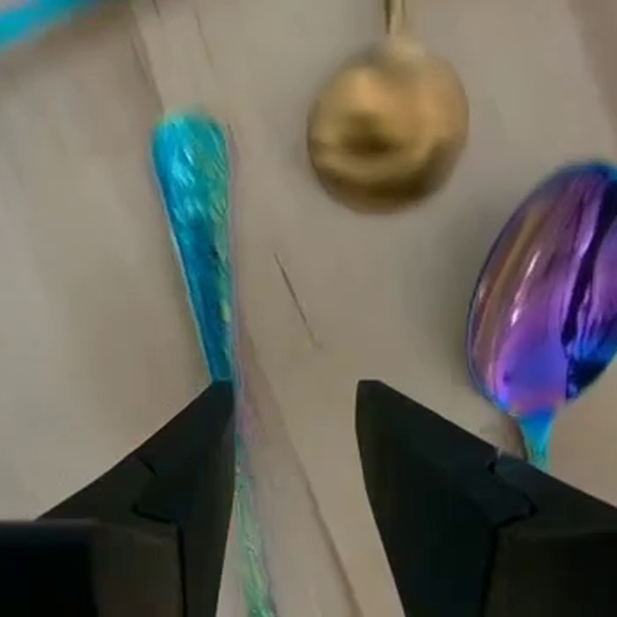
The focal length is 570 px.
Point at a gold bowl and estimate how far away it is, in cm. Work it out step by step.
Position in the image: (388, 141)
Opposite edges: (336, 69), (460, 151)
Size in the image = sqrt((460 - 336)^2 + (151 - 69)^2) = 149 px
Real size: about 3.7 cm
Distance = focal length * real size / size in the image = 570 * 3.7 / 149 = 14.2 cm
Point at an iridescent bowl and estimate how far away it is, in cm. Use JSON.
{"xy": [564, 286], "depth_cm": 12.8}
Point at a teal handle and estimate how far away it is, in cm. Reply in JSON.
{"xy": [201, 247], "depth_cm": 14.2}
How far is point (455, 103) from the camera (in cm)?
14.3
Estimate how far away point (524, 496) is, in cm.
6.4
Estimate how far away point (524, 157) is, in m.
0.149
